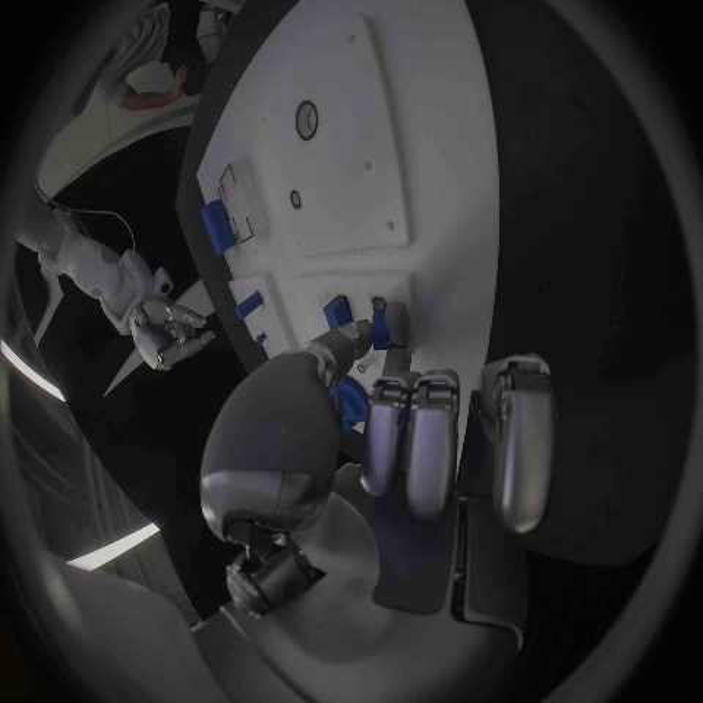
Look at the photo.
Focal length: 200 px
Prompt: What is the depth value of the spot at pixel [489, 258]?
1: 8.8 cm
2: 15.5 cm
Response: 1

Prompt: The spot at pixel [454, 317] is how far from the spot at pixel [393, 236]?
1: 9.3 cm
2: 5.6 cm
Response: 2

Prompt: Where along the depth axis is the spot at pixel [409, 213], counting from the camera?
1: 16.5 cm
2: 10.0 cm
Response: 2

